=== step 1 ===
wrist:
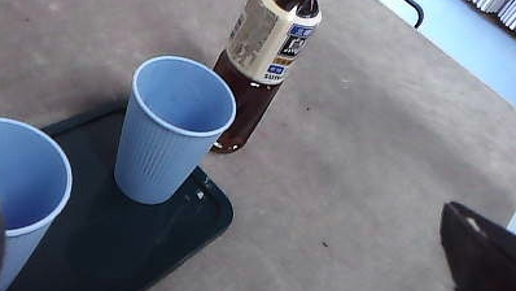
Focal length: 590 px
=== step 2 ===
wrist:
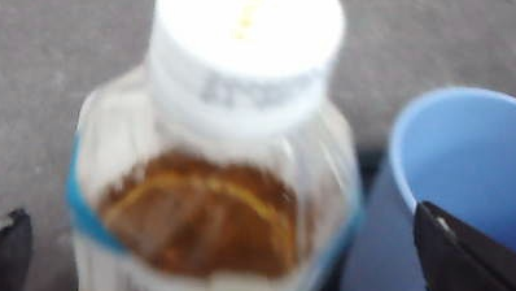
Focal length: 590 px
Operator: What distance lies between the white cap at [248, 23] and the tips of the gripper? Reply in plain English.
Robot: About 4.5 centimeters straight-line.
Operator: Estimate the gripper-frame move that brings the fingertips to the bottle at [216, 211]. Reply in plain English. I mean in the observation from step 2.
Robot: 0.3 centimeters to the left, 0.6 centimeters up and 0.5 centimeters back to get there.
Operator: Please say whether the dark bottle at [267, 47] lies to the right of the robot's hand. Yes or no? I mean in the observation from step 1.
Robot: yes
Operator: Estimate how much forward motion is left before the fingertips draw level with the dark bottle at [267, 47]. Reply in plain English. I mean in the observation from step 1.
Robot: Around 38.5 centimeters to go.
